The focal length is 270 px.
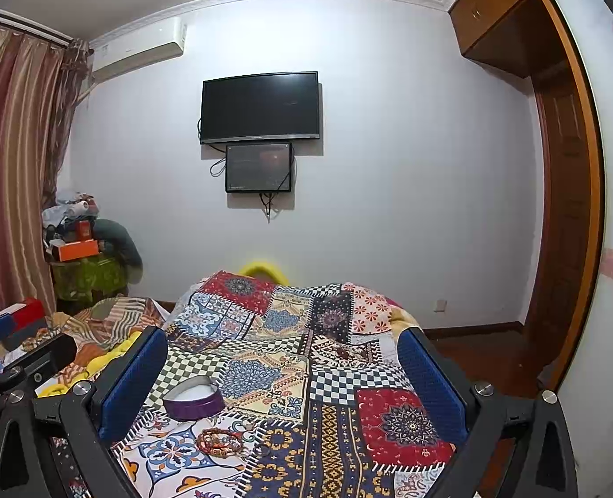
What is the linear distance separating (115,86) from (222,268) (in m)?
1.73

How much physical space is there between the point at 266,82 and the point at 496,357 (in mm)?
2372

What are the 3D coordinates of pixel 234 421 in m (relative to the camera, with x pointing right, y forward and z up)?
(-0.101, 0.337, -0.256)

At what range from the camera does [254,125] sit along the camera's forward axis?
147.5 cm

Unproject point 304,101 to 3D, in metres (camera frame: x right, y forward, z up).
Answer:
(0.004, 1.442, 0.865)

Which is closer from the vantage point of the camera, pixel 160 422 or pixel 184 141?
pixel 160 422

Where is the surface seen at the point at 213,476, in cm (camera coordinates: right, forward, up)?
(-9.8, 21.7, -26.0)

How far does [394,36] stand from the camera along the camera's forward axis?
138.7 cm

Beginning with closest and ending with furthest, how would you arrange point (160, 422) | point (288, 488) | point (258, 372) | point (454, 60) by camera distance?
point (288, 488) → point (160, 422) → point (258, 372) → point (454, 60)

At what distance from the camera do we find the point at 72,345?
0.11 metres

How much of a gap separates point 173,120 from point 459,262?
2.15m

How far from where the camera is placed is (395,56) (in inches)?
55.88

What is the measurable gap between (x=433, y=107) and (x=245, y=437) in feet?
6.22

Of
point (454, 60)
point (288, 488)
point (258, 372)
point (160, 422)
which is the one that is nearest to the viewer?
point (288, 488)

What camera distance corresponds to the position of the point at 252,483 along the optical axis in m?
0.21

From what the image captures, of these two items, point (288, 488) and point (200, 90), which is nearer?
point (288, 488)

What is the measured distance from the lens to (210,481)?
206mm

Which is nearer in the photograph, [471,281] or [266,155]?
[266,155]

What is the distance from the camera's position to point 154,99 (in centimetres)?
150.7

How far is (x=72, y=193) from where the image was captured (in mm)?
1562

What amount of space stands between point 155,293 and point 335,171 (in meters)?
1.52

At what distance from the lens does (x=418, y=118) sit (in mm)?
1496

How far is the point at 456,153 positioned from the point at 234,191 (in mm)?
1439
